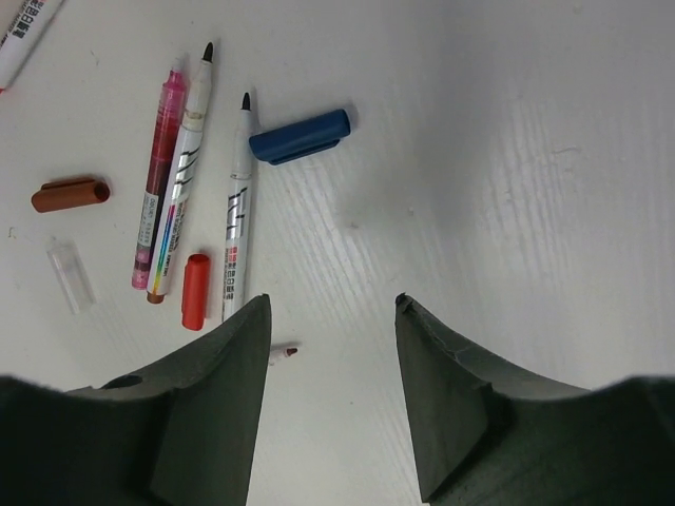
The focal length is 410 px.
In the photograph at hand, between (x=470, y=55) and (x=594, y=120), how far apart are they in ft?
0.165

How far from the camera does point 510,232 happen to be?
0.170 meters

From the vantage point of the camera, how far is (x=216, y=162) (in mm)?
190

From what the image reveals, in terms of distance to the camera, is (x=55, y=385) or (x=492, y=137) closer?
(x=492, y=137)

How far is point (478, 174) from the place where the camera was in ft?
0.539

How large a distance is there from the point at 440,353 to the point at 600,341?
12.8 centimetres

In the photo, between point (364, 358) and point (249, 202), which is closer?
point (249, 202)

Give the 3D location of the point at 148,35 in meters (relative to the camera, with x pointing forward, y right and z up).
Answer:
(0.175, -0.081, 0.094)

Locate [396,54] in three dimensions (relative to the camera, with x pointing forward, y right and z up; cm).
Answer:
(15.4, 2.2, 7.5)

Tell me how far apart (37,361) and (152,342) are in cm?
10.5

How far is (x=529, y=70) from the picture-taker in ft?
0.479

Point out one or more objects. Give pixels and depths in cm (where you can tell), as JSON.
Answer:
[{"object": "brown cap", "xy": [70, 195], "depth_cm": 20.7}, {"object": "blue cap", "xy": [301, 135], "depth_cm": 16.6}, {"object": "clear cap", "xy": [70, 275]}, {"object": "white pen", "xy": [237, 210], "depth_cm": 19.0}, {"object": "red cap", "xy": [195, 293], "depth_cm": 21.2}]

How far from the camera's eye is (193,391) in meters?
0.068

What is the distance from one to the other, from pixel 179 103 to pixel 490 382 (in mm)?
167

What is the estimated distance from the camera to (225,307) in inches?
8.32

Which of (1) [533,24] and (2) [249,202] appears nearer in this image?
(1) [533,24]

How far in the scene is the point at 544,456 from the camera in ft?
0.161

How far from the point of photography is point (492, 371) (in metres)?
0.080
